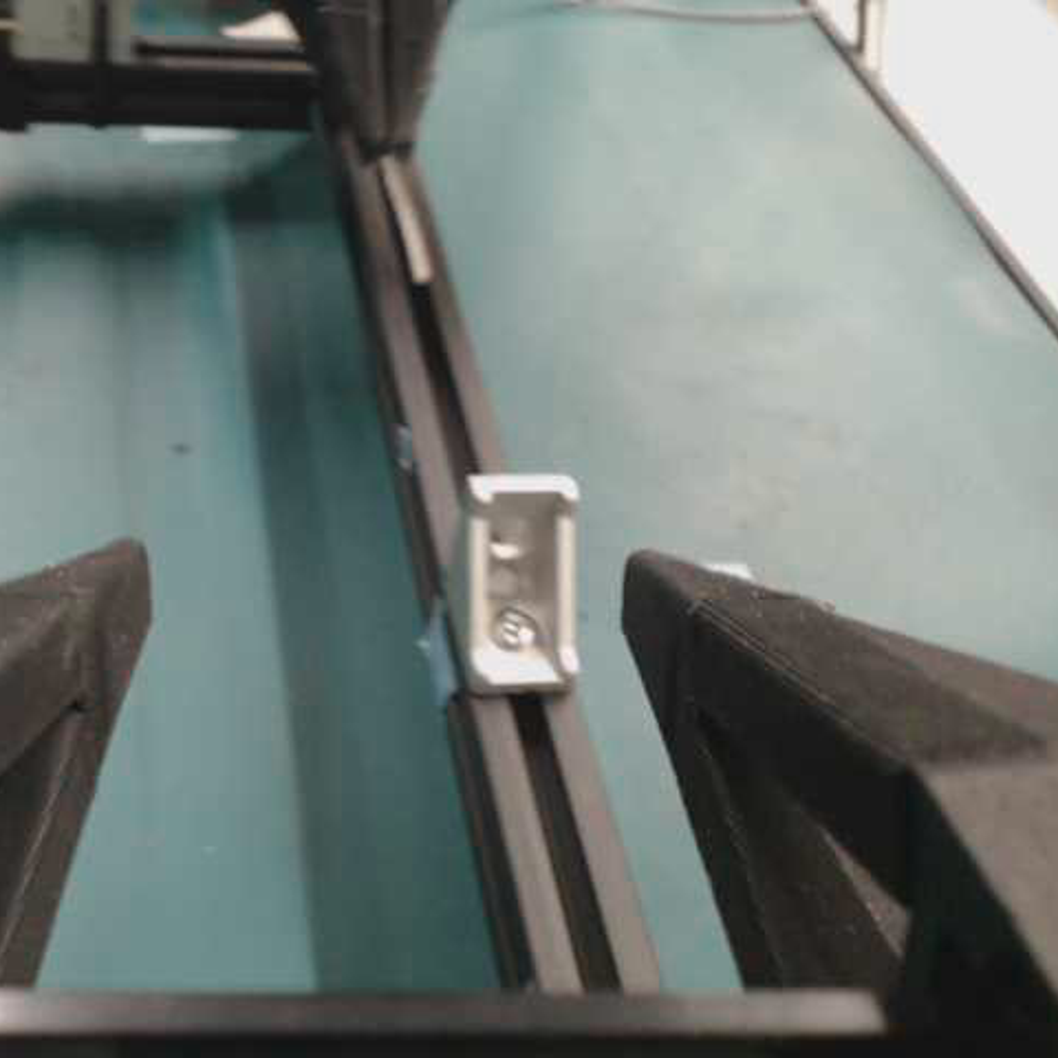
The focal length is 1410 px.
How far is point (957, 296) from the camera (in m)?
0.42
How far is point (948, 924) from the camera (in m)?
0.09
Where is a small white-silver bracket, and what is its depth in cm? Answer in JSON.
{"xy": [512, 578], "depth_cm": 25.6}
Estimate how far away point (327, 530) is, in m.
0.32
